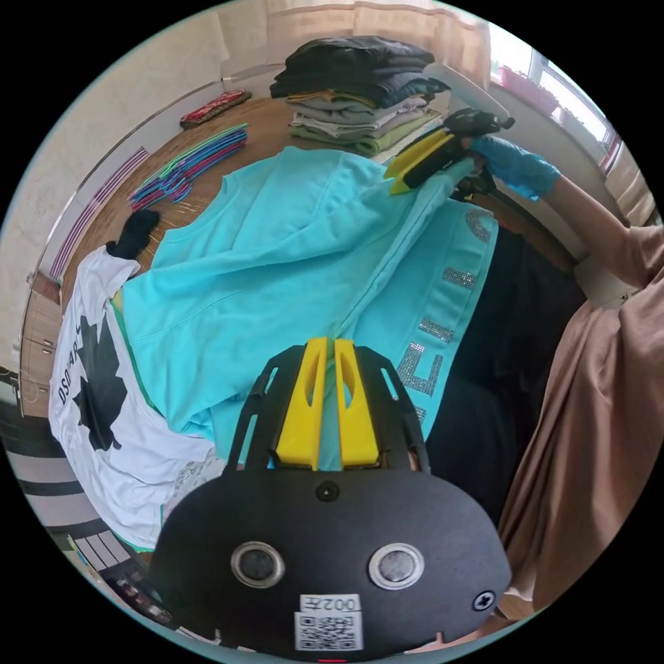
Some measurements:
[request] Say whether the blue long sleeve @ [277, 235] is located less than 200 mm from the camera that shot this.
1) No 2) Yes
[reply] 1
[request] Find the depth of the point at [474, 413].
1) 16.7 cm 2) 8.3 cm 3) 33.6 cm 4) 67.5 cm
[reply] 1
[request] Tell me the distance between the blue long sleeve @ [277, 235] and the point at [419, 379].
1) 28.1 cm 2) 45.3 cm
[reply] 1
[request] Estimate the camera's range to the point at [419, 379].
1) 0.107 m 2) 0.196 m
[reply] 2
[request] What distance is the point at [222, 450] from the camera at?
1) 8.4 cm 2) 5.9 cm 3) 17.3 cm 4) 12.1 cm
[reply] 3
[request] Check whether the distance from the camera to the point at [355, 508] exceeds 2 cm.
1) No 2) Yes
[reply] 2
